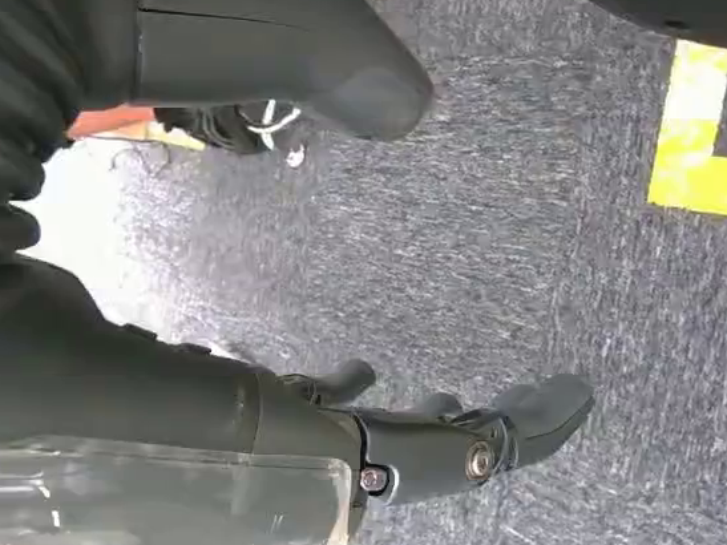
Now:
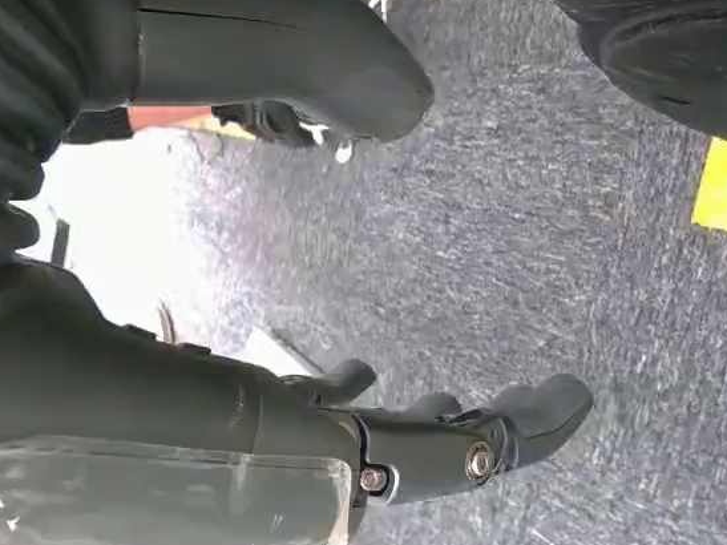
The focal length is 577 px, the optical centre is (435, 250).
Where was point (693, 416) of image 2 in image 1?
[660, 396]
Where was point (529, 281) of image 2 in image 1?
[490, 273]
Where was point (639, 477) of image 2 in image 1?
[611, 462]
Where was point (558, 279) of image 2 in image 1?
[519, 269]
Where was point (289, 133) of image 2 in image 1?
[237, 139]
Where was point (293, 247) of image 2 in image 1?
[247, 257]
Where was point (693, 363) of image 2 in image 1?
[657, 343]
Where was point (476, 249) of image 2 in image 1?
[435, 244]
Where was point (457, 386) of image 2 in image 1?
[423, 385]
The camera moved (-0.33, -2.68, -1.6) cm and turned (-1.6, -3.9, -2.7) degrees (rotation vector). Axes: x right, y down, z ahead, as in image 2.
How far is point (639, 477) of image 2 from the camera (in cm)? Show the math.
Same point in image 1: (611, 462)
Lens distortion: small
Corrected for the turn = (611, 462) rotated by (1.6, 3.9, 2.7) degrees = (643, 458)
Parallax in y = 458 - 477 = -19 px
Pixels from centre = 458 - 250 = 208 px
Depth = (focal length · move down - pixels from centre · move ahead) / parallax = (577 · (-2.68) - 208 · (-1.6)) / (-19) = (-1546.36 - (-332.8)) / (-19) = -1213.56 / (-19) = 63.9 cm
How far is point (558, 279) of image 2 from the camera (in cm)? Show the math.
Same point in image 1: (519, 269)
Lens distortion: small
Corrected for the turn = (519, 269) rotated by (1.6, 3.9, 2.7) degrees = (559, 258)
Parallax in y = 258 - 279 = -21 px
Pixels from centre = 258 - 250 = 8 px
Depth = (focal length · move down - pixels from centre · move ahead) / parallax = (577 · (-2.68) - 8 · (-1.6)) / (-21) = (-1546.36 - (-12.8)) / (-21) = -1533.56 / (-21) = 73.0 cm
